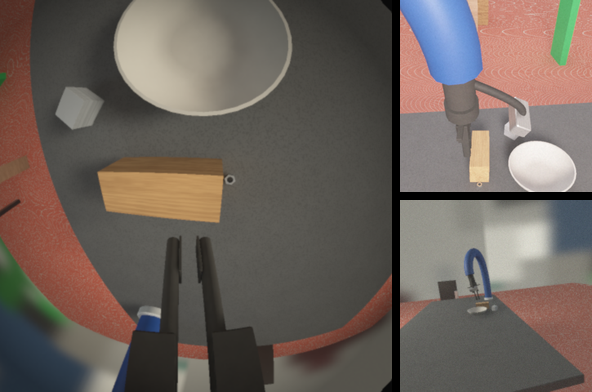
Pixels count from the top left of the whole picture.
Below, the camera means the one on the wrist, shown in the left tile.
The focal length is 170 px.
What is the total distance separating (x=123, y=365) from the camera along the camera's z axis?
19.6 centimetres

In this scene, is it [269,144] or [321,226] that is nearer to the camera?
[269,144]

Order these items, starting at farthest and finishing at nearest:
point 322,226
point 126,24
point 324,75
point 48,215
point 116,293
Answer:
1. point 48,215
2. point 116,293
3. point 322,226
4. point 324,75
5. point 126,24

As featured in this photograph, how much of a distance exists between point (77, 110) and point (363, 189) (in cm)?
33.9

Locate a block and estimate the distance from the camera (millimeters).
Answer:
(164, 187), 131 millimeters

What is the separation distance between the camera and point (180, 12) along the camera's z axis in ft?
0.315

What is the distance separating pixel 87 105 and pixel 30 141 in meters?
1.417

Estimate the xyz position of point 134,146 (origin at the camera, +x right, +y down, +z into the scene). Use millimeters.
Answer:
(-64, -52, 170)

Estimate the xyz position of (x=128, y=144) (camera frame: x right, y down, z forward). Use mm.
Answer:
(-72, -56, 169)

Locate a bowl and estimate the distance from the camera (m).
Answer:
(202,53), 0.118 m

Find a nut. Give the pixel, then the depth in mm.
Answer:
[230, 176], 167 mm

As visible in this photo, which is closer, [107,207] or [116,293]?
[107,207]

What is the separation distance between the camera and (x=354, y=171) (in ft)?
0.478

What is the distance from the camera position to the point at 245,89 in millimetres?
118

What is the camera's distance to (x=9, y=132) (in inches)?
32.86

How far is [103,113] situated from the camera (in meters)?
0.156

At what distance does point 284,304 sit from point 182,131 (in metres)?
0.356

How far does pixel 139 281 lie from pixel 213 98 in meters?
0.309

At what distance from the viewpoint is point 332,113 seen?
12.6 cm

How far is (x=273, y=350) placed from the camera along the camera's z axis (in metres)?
1.590
